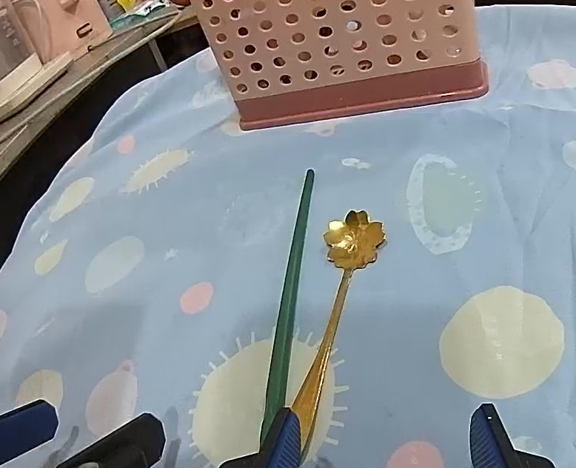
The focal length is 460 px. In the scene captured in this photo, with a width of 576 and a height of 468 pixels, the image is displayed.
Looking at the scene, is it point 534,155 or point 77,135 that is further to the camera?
point 77,135

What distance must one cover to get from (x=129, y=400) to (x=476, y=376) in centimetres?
15.3

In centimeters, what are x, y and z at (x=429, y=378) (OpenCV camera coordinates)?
(4.9, 5.1, 15.0)

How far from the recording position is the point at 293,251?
0.224 m

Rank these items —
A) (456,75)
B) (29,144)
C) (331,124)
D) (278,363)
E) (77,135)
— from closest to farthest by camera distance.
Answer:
(278,363)
(456,75)
(331,124)
(29,144)
(77,135)

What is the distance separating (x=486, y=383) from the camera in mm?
139

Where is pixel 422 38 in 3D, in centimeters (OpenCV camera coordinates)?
(7.7, -12.6, 26.2)

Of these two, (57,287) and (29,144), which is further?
(29,144)

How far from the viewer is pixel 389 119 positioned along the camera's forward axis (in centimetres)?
28.2

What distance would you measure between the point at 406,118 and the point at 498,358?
0.579 feet

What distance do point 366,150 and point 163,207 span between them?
0.138 meters

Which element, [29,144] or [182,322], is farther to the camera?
[29,144]

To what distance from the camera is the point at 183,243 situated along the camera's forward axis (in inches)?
10.43

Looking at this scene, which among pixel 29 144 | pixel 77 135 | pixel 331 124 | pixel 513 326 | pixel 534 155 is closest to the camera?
pixel 513 326

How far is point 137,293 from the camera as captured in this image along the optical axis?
0.249 meters

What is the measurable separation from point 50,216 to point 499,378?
392 millimetres

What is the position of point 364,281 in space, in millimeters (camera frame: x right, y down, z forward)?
(33, 20, 193)

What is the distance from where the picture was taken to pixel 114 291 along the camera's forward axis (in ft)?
0.855

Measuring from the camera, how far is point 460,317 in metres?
0.162

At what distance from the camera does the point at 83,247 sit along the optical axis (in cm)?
31.4

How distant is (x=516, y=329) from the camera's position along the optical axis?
149 mm

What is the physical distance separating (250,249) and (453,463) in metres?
0.148

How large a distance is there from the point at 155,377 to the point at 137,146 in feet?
0.865
